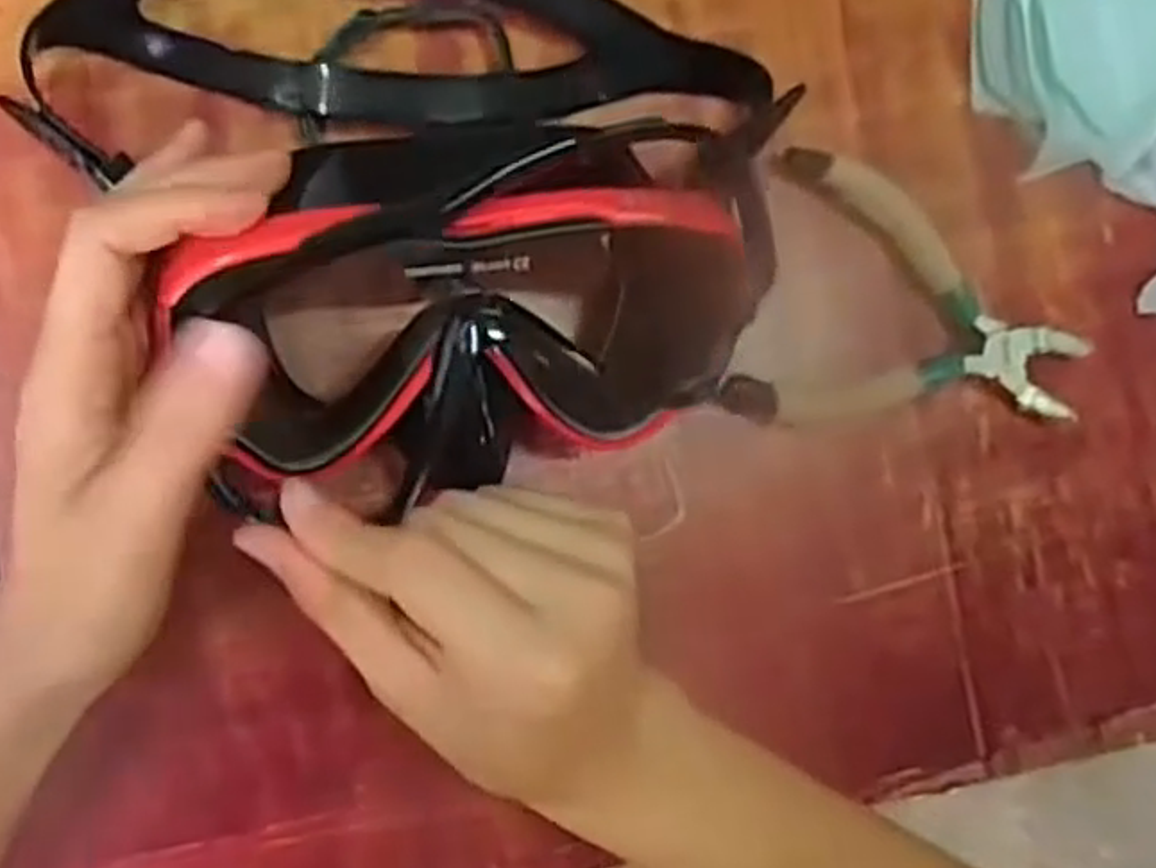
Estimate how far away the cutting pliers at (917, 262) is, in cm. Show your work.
Edge pixels: (730, 406), (1071, 409)
Actual size across the line of sight ≈ 11.7 cm
Size in pixels = √((1071 − 730)² + (409 − 406)²) = 341 px
Focal length ≈ 1130 px
Distance = focal length × actual size / size in pixels = 1130 × 11.7 / 341 = 38.8 cm
